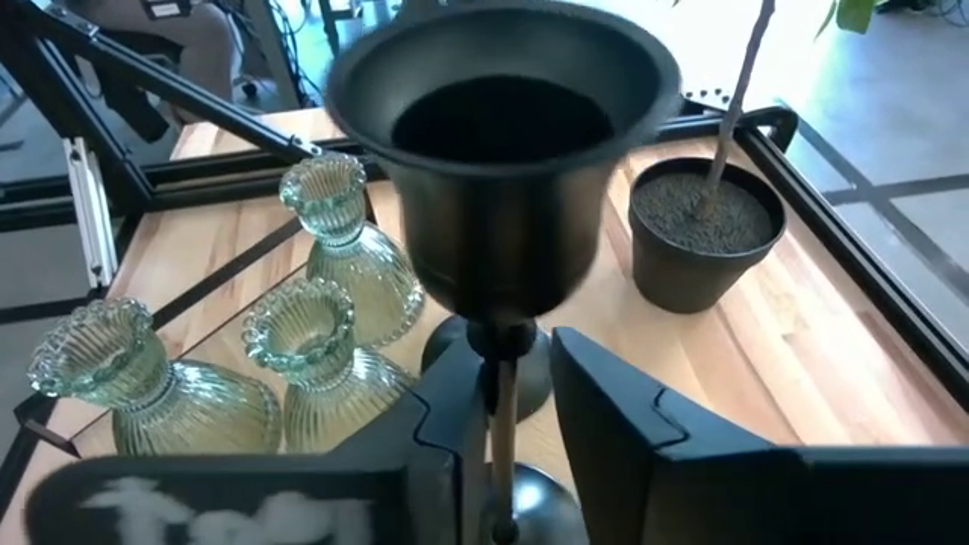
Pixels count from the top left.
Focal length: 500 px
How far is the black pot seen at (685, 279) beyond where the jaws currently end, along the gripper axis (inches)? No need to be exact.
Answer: About 11 inches.
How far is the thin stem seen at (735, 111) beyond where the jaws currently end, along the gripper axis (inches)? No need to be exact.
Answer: About 10 inches.
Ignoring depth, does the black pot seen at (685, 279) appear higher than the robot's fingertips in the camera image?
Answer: Yes.
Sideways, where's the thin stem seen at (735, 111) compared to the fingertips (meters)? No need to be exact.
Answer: Right 0.17 meters.
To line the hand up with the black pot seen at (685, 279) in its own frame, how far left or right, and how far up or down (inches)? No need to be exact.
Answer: Right 6 inches; down 4 inches.
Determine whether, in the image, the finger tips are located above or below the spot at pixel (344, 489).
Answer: Above.
